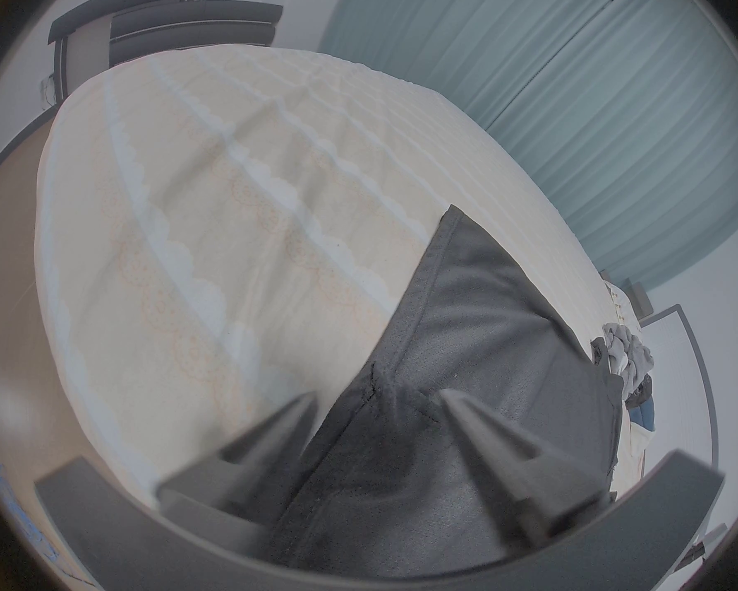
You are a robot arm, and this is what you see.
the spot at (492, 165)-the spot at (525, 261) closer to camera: spot at (525, 261)
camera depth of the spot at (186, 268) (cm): 8.7
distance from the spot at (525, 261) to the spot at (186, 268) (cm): 36.7
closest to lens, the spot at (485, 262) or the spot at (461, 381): spot at (461, 381)
